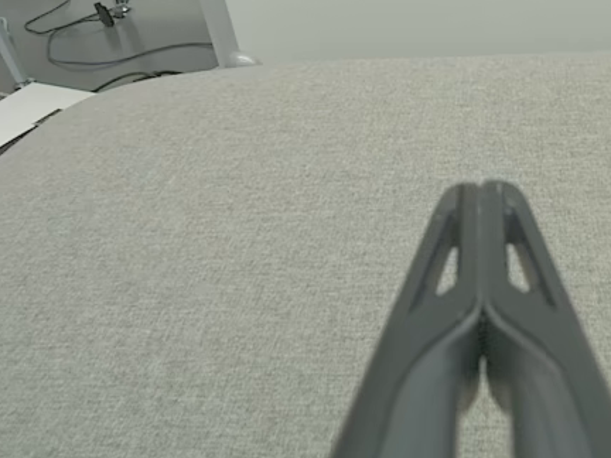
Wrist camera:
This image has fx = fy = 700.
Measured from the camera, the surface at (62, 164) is 44.7 cm away.
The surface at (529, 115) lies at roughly 36.8 cm from the camera.
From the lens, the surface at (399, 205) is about 32.9 cm away.
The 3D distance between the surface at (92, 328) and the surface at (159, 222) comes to 6.7 cm.
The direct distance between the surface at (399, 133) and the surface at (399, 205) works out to 6.7 cm.
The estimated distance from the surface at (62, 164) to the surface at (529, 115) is 27.8 cm.
